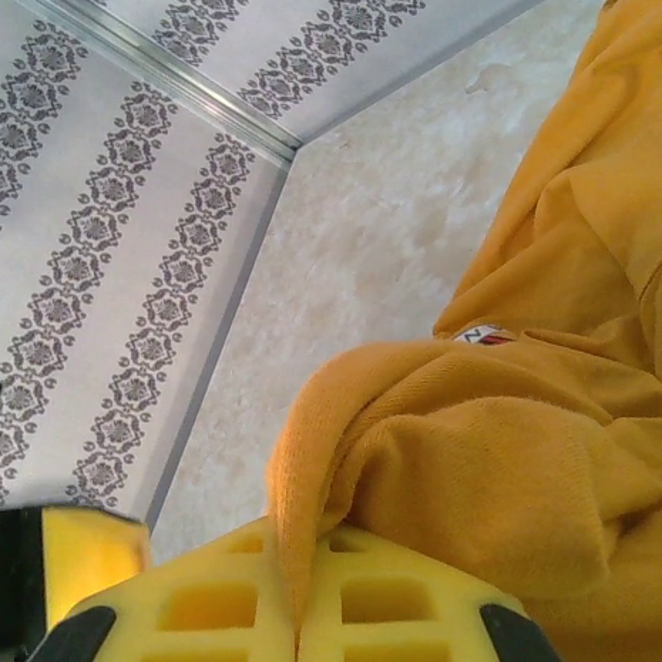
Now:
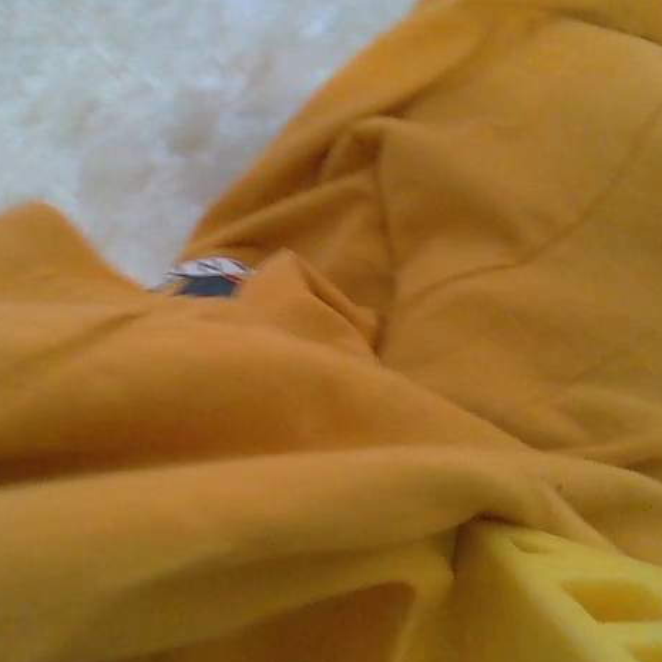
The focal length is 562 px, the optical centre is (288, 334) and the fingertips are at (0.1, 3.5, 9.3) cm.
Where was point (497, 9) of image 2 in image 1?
[628, 59]
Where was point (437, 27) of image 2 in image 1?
[581, 96]
